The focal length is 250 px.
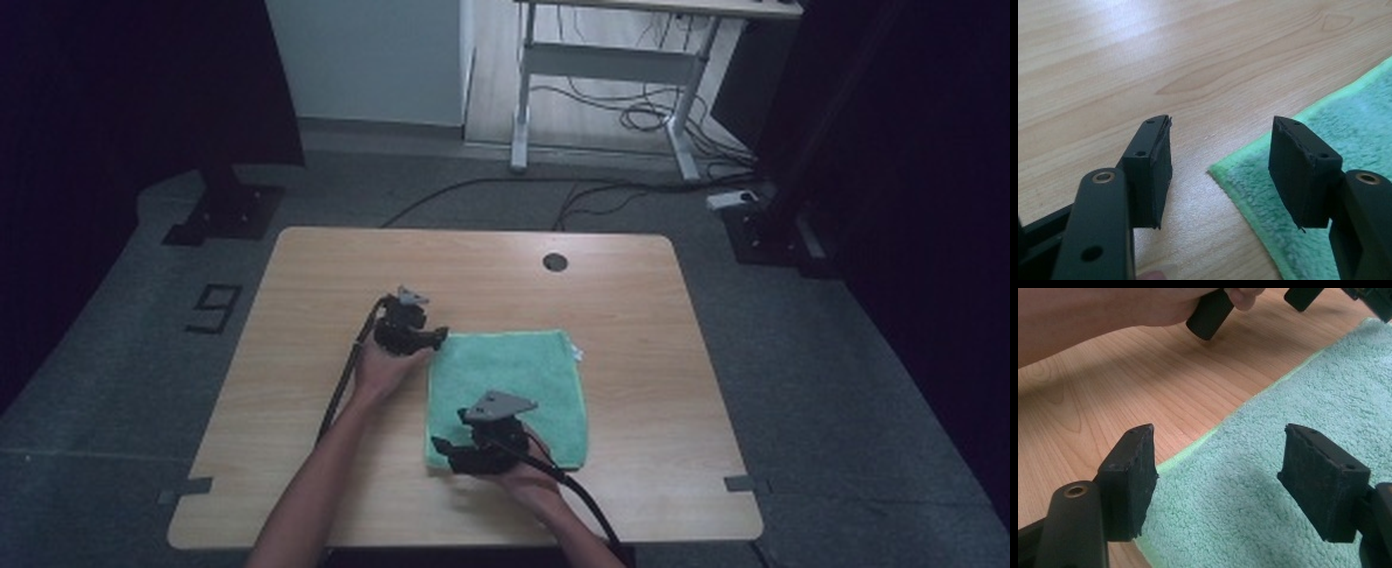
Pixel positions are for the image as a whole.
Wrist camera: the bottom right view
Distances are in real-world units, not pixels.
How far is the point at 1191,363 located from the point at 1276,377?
69 mm

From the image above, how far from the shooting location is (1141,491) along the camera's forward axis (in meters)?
0.08

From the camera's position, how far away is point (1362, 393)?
16.8 cm

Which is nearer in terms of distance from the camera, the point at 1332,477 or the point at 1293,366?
the point at 1332,477

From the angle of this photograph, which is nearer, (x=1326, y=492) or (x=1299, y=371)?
(x=1326, y=492)

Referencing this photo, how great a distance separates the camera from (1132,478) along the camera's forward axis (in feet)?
0.24

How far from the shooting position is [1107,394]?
19.4 centimetres

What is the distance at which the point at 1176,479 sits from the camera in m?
0.14

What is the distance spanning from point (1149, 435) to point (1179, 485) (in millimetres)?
53

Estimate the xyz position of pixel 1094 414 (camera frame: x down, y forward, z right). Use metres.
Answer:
(-0.010, 0.182, -0.080)

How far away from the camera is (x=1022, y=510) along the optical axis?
14.0cm

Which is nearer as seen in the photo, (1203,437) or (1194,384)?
(1203,437)

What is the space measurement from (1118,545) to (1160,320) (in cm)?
15.0

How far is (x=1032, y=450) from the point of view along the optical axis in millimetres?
166

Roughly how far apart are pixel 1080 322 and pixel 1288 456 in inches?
6.08

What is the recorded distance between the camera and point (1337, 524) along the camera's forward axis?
0.07 metres

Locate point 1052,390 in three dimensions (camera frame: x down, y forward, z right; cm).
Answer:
(-3.1, 20.5, -12.6)

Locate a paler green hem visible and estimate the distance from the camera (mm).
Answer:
(1211, 435), 160 mm
